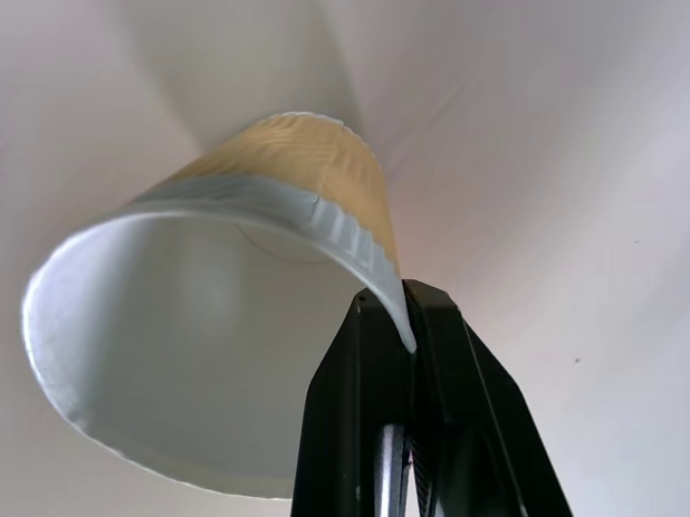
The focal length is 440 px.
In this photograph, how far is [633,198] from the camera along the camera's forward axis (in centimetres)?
17.5

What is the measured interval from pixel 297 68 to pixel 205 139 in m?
0.040

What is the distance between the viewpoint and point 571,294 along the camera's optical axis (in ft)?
0.621

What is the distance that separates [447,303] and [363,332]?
1.6 cm

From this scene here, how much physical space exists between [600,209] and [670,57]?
0.058 meters

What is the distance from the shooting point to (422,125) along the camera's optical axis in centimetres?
15.9

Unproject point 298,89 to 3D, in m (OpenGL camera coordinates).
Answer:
(-0.016, 0.058, -0.151)

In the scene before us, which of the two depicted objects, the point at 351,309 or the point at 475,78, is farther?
the point at 475,78

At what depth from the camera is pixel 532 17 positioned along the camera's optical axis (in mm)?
147

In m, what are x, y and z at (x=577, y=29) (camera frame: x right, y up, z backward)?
(0.080, 0.079, -0.149)

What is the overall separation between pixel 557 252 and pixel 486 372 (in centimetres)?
13.7

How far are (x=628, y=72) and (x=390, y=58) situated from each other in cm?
8.7

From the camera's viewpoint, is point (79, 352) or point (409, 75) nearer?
point (79, 352)

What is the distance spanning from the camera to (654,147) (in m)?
0.168

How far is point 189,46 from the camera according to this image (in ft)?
0.474

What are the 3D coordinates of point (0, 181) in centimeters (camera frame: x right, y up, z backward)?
(-12.6, 2.8, -15.9)

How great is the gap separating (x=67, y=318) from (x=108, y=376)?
15 mm

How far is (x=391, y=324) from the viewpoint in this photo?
0.233ft

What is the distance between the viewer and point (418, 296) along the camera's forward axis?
76 mm

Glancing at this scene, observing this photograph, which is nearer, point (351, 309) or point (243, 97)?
point (351, 309)

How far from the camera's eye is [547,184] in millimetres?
171
